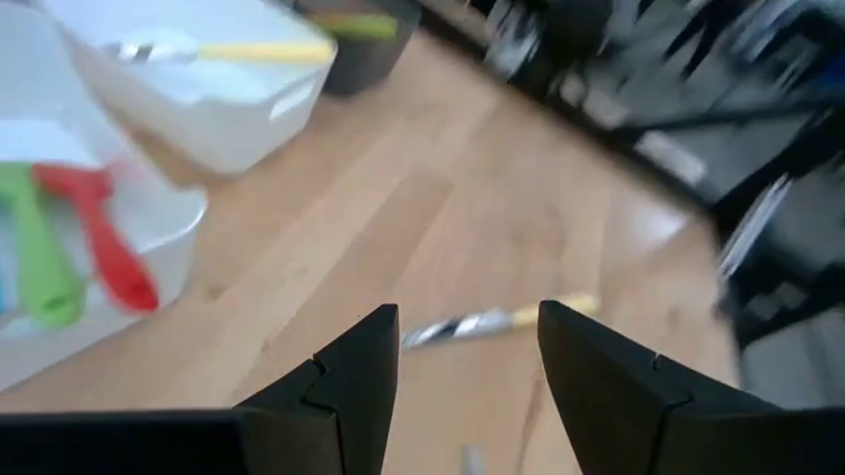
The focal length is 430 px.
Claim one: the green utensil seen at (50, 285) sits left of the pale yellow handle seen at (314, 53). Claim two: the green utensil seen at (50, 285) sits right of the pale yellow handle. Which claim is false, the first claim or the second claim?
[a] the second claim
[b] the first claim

a

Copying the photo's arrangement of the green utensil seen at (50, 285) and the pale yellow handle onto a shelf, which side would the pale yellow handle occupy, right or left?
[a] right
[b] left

a

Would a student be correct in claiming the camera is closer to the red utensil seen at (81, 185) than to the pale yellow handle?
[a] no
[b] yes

b

